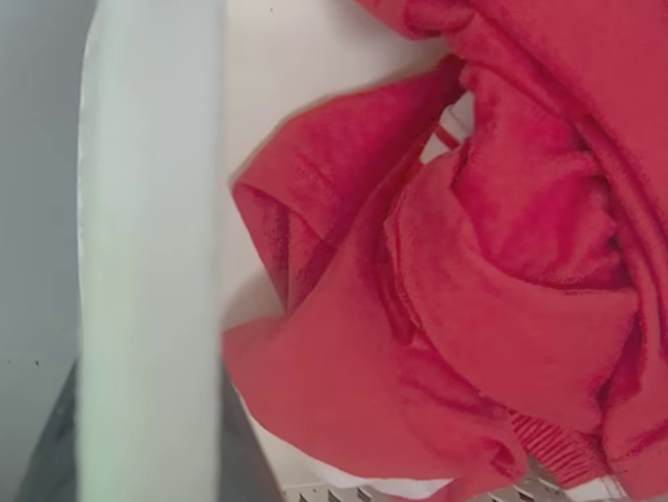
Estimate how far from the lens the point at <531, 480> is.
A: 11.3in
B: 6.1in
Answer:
A
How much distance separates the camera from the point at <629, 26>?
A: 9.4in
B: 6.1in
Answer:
A
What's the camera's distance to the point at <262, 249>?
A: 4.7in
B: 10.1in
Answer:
B
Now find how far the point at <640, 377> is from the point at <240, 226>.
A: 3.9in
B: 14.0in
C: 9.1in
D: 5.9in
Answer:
D
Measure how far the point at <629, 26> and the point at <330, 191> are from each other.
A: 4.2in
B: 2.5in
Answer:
A
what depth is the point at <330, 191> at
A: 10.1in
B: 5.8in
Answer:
A
